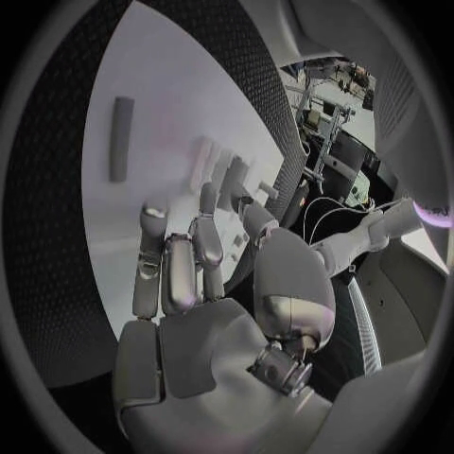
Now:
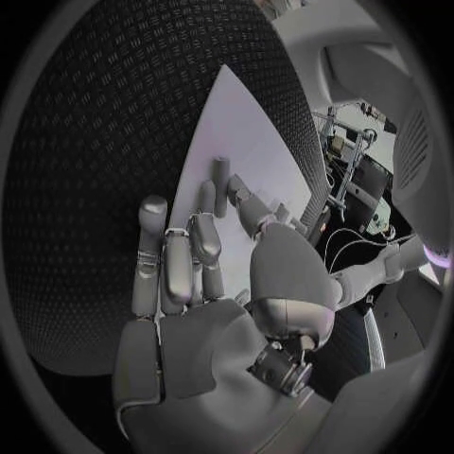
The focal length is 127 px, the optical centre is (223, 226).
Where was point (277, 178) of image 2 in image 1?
[230, 126]
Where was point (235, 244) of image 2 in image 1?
[183, 212]
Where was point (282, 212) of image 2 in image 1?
[238, 165]
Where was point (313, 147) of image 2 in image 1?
[280, 100]
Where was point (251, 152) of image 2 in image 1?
[181, 88]
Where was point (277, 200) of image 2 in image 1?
[235, 155]
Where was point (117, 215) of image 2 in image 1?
moved
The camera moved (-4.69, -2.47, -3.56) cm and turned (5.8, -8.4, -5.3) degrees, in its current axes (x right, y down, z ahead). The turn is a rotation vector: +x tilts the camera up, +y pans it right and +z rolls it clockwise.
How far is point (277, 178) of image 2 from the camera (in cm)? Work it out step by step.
Match in image 1: (230, 126)
Lens distortion: too large to triangulate
Depth: about 18.6 cm
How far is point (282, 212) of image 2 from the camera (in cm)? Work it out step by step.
Match in image 1: (238, 165)
Lens distortion: too large to triangulate
Depth: about 18.8 cm
